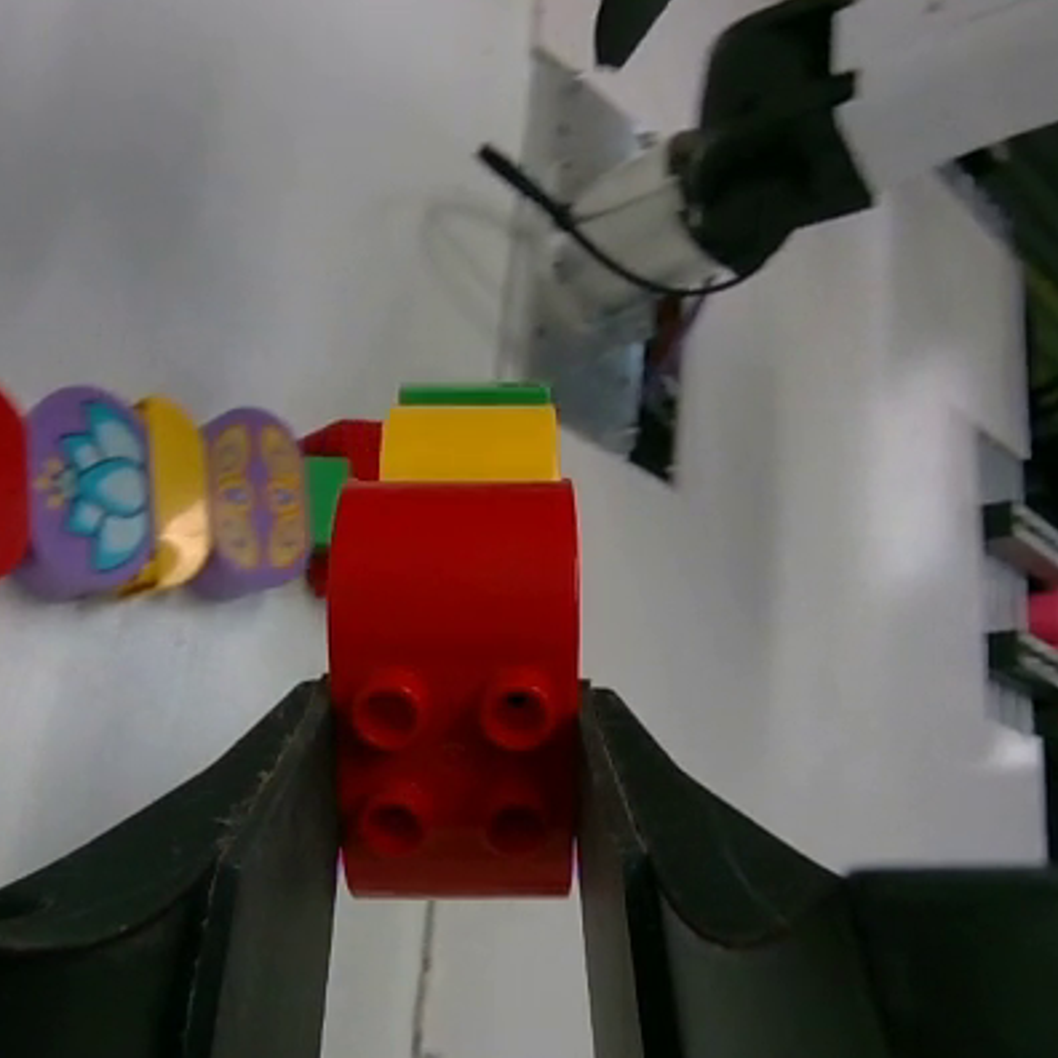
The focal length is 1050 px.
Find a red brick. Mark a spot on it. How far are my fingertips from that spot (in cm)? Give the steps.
Where the fingertips would meet: pixel (459, 711), depth ≈ 14.9 cm
Red brick: pixel (452, 674), depth ≈ 13.4 cm
Forward = object depth − fingertip depth = 13.4 − 14.9 = -1.5 cm
Right of the fingertips ≈ 0.0 cm
Down from the fingertips ≈ -0.7 cm
Total distance = √(forward² + right² + down²) = √((-1.5)² + 0.0² + (-0.7)²) = 1.7 cm
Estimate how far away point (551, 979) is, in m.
0.448
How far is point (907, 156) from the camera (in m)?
0.392
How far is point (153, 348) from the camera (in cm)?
37.3
